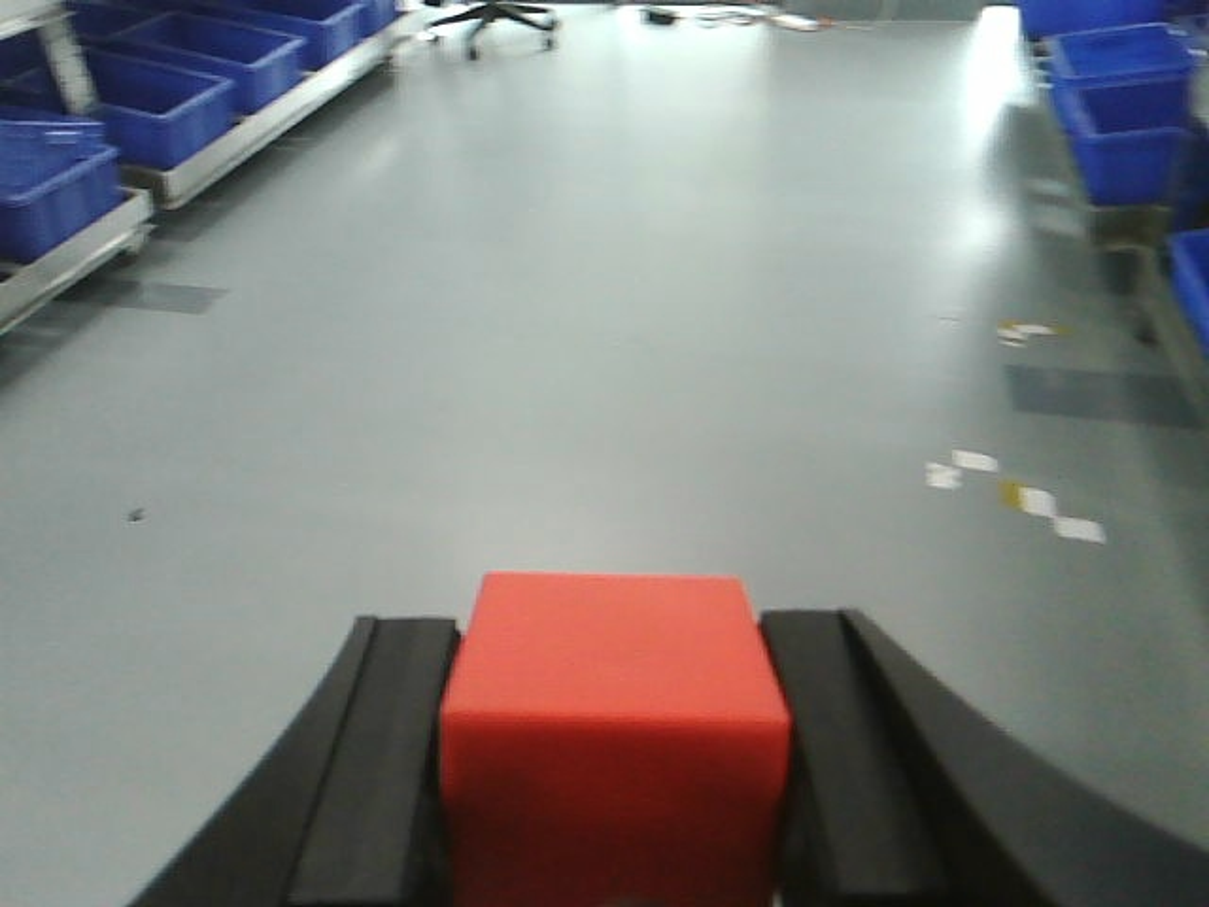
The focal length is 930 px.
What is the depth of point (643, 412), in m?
1.865
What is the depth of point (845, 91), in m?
3.256
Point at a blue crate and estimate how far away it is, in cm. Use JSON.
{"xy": [161, 112], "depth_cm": 265.6}
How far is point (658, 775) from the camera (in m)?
0.094
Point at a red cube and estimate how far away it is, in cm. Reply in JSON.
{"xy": [614, 718], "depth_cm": 9.2}
